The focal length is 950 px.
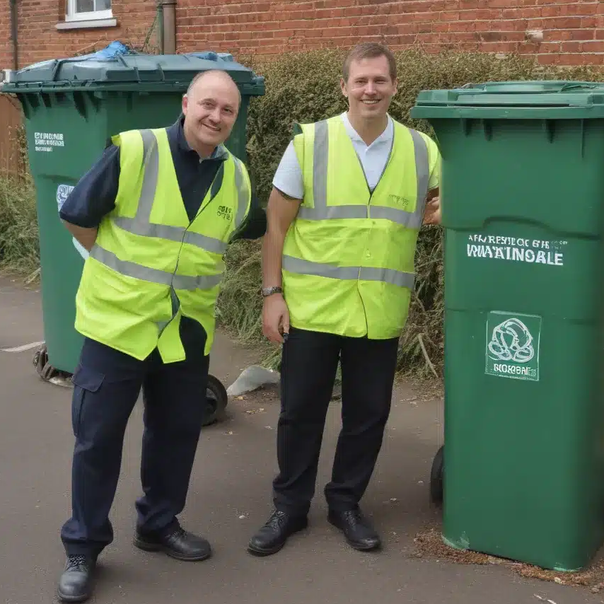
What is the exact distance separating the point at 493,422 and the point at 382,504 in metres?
0.86

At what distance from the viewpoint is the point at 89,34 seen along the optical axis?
34.4 ft

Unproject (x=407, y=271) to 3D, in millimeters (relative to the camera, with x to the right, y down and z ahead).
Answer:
(386, -112, 3459)

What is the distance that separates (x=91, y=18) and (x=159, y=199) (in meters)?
8.15

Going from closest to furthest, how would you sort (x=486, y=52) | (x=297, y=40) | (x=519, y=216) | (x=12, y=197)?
1. (x=519, y=216)
2. (x=486, y=52)
3. (x=297, y=40)
4. (x=12, y=197)

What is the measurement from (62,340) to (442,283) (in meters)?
2.16

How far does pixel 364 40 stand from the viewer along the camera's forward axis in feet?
24.1

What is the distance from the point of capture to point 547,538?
3.23 meters

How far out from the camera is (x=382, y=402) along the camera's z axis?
11.4 feet

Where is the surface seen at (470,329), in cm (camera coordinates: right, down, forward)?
(57, 9, 321)

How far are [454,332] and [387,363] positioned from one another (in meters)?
0.33

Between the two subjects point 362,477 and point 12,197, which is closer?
point 362,477

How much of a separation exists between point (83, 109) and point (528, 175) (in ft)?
8.49

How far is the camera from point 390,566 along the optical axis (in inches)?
132

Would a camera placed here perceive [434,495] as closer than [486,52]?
Yes

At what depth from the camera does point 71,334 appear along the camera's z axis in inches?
207

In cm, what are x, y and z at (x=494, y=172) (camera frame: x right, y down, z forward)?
(62, -42, 307)

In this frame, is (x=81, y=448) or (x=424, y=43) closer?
(x=81, y=448)

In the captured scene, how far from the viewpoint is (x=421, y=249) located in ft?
18.0

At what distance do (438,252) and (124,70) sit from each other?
1.98 metres

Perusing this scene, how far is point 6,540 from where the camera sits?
11.8ft

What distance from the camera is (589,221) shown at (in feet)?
9.59

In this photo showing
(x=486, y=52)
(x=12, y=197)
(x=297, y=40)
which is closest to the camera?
(x=486, y=52)
